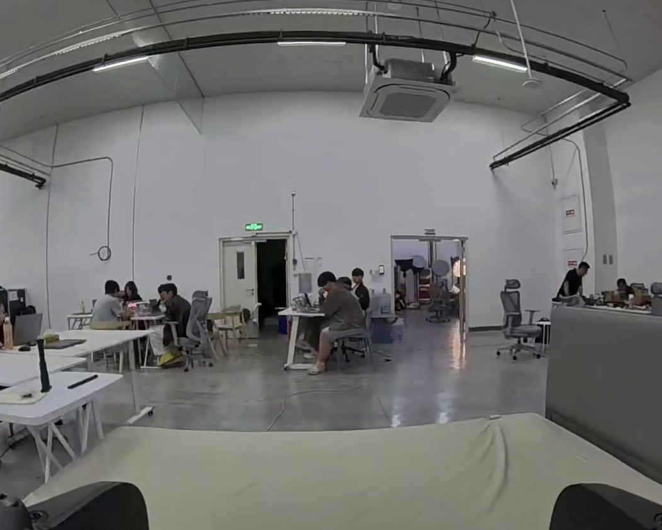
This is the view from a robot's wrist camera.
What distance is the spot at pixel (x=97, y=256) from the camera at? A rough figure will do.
Depth: 6.9 m.
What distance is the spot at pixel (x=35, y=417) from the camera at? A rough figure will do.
Depth: 0.8 m.
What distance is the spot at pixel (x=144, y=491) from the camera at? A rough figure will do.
Depth: 0.9 m.
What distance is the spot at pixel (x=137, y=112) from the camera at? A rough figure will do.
Depth: 7.1 m.
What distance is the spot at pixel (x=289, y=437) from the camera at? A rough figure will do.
Depth: 1.4 m.
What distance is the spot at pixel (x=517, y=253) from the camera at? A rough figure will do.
Depth: 7.5 m.
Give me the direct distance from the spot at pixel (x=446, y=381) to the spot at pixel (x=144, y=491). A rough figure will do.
I get 3.6 m.
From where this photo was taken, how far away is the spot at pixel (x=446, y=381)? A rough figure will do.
I'd say 3.9 m.
